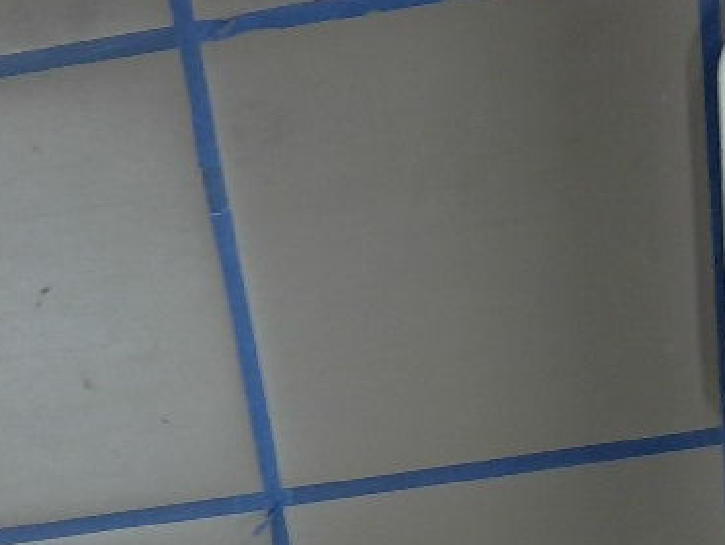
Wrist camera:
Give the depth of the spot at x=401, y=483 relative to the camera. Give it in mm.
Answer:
479 millimeters.
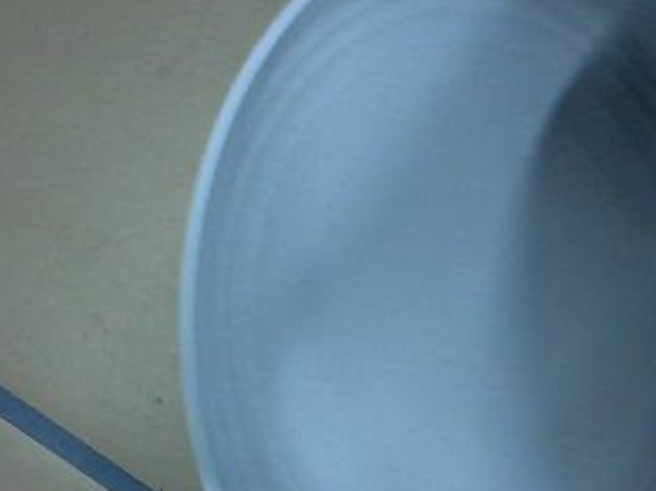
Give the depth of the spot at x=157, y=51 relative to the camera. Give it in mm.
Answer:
306 millimeters.
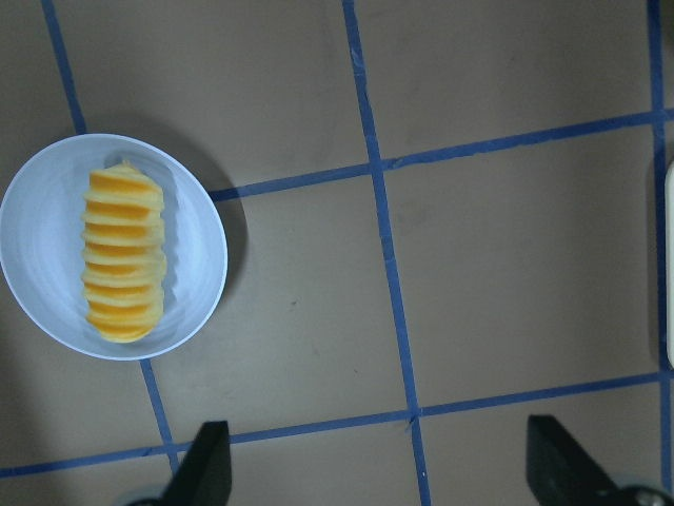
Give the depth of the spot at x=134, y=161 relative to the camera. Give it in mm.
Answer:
420 millimeters.
